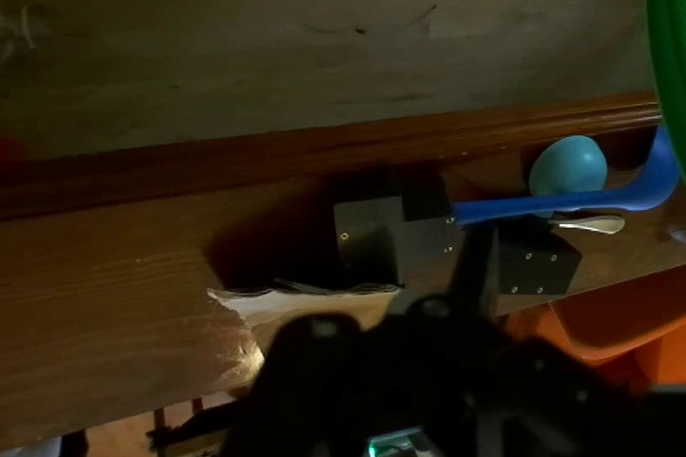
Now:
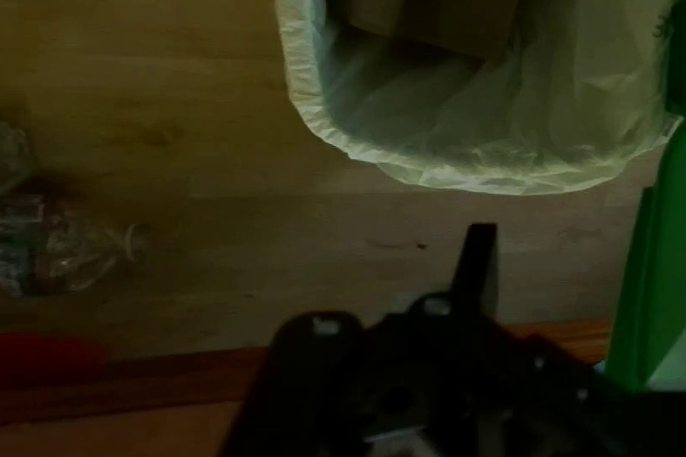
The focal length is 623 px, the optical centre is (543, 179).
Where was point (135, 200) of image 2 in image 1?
out of view
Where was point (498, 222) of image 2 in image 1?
[438, 4]
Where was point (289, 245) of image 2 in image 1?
[213, 29]
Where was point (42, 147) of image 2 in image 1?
out of view
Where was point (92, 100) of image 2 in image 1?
out of view
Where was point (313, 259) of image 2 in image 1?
[242, 45]
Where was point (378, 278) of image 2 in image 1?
[315, 65]
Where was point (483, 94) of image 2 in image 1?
out of view
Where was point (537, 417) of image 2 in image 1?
on the gripper
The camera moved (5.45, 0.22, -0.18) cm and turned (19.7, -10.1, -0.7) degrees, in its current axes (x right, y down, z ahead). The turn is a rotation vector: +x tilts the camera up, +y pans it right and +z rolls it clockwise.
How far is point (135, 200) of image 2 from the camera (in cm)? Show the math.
Match in image 1: out of view, so can't triangulate
Estimated depth ≈ 49.8 cm
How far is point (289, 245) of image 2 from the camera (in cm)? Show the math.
Match in image 1: (213, 29)
Lens distortion: small
With the camera's turn undone = (213, 29) rotated by (-19.7, 10.1, 0.7) degrees = (349, 247)
Disparity in x = 349 - 289 = 60 px
Pixels from centre = 349 - 543 = -194 px
Depth = (focal length · move right - pixels from centre · move ahead) / disparity = (623 · 5.45 - (-194) · (-0.18)) / 60 = (3395.35 - 34.92) / 60 = 3360.43 / 60 = 56.0 cm
